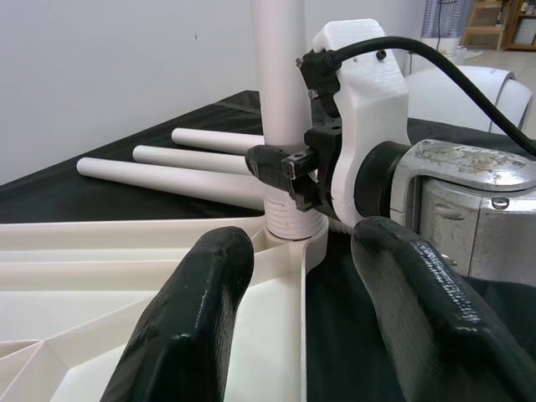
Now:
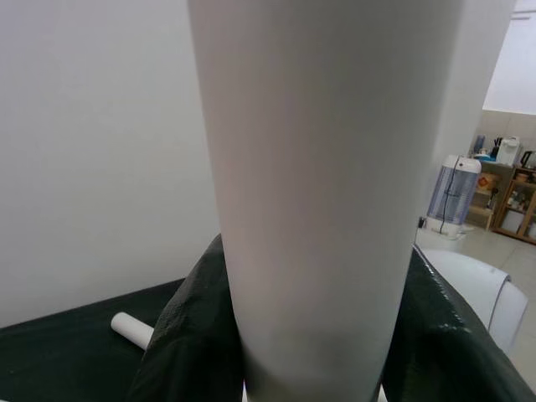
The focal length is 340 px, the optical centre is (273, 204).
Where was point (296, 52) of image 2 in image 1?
out of view
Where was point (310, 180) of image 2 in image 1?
out of view
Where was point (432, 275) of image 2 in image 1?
on the gripper
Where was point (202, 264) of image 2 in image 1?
on the gripper
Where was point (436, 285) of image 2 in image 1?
on the gripper
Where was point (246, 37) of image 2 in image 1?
out of view
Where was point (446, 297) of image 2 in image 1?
on the gripper
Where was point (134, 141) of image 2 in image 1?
out of view
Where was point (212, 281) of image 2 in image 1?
on the gripper
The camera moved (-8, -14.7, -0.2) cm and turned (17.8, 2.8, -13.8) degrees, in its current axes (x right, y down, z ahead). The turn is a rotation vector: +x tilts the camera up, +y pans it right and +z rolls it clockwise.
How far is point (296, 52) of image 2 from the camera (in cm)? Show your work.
In image 1: out of view, so can't triangulate
Depth ~ 4.6 cm
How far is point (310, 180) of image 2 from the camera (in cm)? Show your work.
In image 1: out of view, so can't triangulate
Depth ~ 5.5 cm
